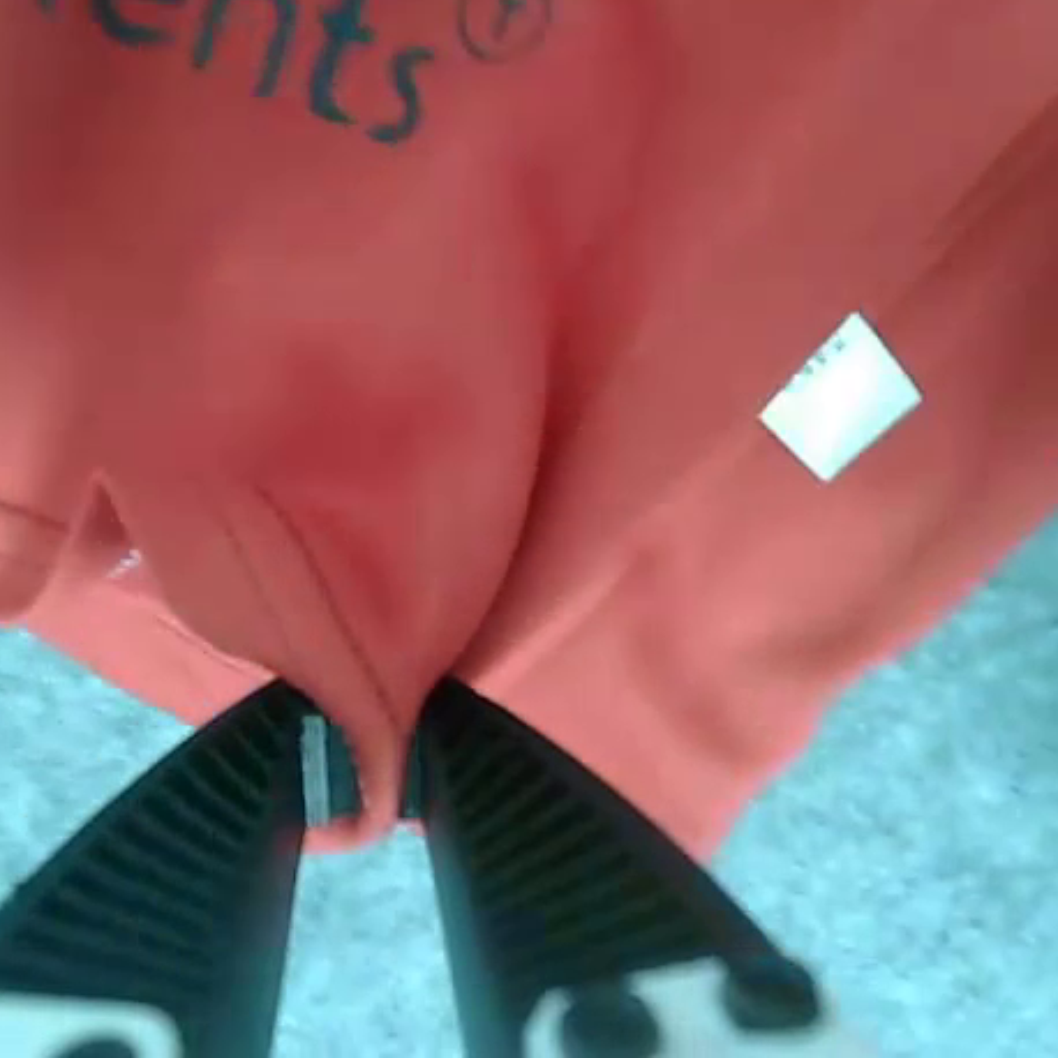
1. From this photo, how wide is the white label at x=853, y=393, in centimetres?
1.8
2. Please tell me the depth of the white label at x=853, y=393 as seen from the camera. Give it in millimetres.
143
